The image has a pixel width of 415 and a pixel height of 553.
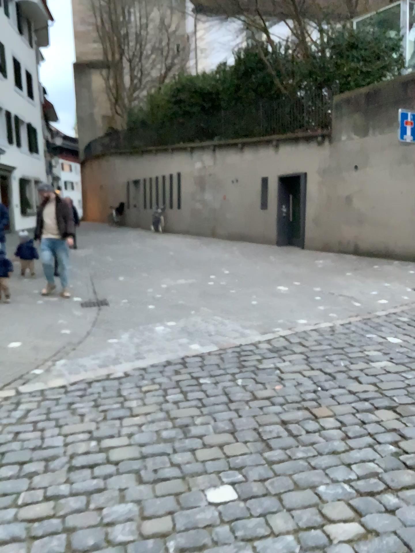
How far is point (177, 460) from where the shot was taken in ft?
7.93

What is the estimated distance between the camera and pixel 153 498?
2.10 metres

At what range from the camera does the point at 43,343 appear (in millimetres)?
4527

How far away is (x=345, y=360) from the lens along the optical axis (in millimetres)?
3771

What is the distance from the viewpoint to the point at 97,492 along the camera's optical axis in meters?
2.17

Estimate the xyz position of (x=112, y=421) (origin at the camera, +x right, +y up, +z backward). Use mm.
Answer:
(-590, -945, -2893)

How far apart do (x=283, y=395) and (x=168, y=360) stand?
118 cm

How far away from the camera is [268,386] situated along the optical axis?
10.9ft

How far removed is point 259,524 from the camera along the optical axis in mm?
1892

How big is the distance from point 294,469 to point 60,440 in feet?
4.38

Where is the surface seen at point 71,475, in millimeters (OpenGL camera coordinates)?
(-678, -1027, -2316)

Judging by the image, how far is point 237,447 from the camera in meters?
2.52

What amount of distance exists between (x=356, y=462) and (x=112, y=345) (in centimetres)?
268

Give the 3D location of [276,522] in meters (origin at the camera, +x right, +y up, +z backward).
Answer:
(0.29, -1.04, -1.90)

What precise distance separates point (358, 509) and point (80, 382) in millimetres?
2298

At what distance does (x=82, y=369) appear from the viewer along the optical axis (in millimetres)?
3842
